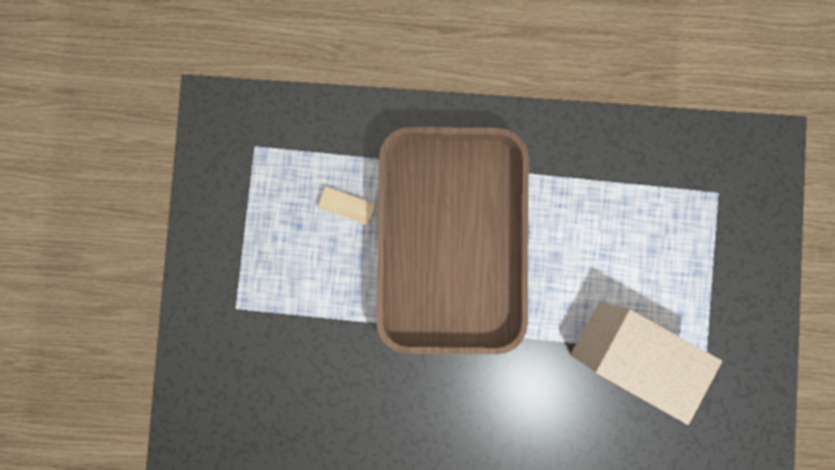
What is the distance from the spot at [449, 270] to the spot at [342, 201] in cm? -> 16.0
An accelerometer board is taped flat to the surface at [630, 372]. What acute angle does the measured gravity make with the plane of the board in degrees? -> 90
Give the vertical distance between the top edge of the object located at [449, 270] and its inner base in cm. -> 3.2
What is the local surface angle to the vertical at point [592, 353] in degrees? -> 0
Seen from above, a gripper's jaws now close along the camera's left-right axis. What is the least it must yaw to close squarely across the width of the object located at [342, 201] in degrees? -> 68
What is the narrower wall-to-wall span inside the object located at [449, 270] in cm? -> 16.5
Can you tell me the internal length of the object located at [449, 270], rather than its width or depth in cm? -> 25.5
